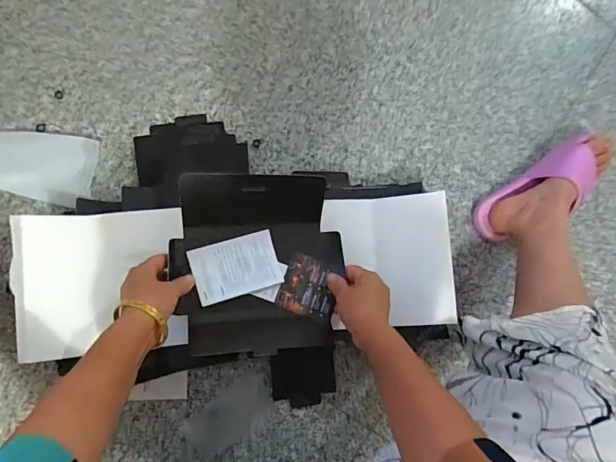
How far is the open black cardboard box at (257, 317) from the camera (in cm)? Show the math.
Edges: (250, 174), (250, 352)
Real span: about 21.9 cm
Span in the image = 352 - 174 = 178 px
Focal length: about 420 px
Depth = focal length * real span / span in the image = 420 * 21.9 / 178 = 51.7 cm
